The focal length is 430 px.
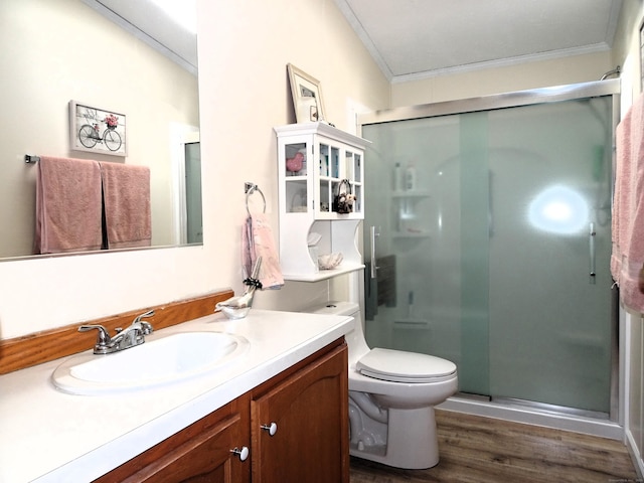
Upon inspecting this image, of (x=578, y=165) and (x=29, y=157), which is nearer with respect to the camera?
(x=29, y=157)

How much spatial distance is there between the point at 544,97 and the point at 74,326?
2.46 metres

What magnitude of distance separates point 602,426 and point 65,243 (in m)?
2.62

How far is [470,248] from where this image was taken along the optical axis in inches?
103

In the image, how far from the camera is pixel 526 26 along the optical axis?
9.02 feet

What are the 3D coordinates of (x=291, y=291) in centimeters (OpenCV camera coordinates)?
(-15, 24, 204)

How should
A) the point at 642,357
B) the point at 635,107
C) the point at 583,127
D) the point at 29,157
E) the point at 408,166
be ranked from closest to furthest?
the point at 29,157 < the point at 635,107 < the point at 642,357 < the point at 583,127 < the point at 408,166

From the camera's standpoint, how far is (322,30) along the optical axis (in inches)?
92.2

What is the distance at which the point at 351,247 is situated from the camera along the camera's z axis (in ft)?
7.64

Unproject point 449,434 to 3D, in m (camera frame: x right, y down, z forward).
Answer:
(0.69, 1.04, 2.32)

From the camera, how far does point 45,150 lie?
100cm

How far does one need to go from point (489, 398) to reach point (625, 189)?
1479mm

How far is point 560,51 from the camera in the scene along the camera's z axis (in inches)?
122

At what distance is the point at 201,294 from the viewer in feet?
4.83

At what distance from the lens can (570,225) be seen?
2387mm

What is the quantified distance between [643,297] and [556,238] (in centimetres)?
115

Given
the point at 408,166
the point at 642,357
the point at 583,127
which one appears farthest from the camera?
the point at 408,166

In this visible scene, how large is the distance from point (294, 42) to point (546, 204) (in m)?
1.63

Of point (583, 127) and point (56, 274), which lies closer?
point (56, 274)

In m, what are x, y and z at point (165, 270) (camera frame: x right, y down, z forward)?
(-0.49, 0.09, 1.33)

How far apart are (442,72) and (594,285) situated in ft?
6.56

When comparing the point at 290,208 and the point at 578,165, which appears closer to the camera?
the point at 290,208

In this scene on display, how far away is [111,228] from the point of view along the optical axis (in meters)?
1.17
